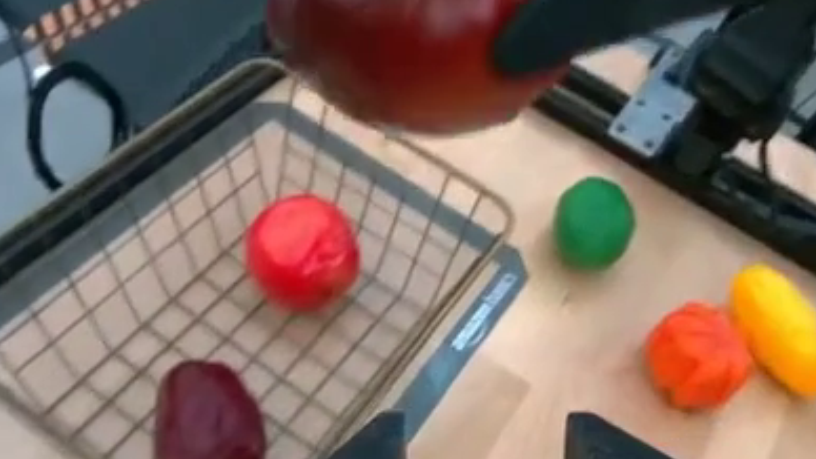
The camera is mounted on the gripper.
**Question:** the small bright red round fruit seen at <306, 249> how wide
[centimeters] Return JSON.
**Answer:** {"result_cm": 7.6}

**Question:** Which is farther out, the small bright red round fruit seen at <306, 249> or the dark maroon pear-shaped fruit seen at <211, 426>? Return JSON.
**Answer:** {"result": "small bright red round fruit"}

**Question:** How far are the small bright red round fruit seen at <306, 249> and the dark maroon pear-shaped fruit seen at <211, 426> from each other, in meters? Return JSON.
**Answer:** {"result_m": 0.138}

